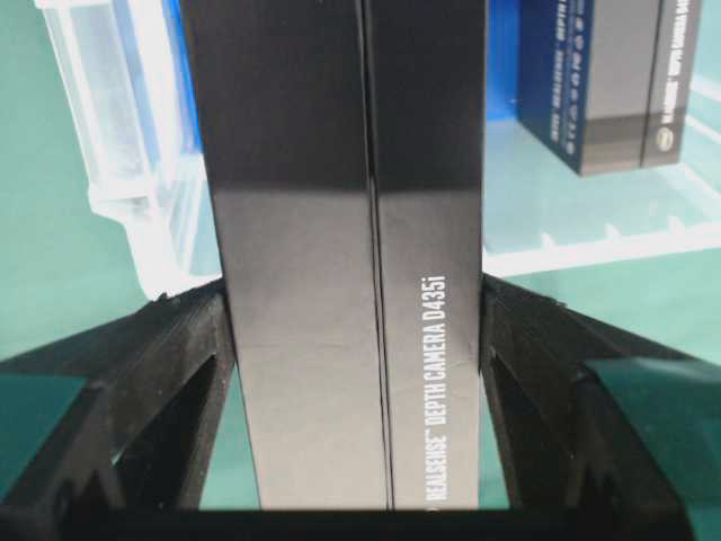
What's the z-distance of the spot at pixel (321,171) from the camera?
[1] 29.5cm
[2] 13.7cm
2
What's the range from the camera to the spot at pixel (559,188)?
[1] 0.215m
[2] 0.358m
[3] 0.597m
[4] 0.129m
2
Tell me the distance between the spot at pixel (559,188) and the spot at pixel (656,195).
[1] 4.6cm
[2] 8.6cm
1
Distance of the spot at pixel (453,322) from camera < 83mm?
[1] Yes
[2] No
2
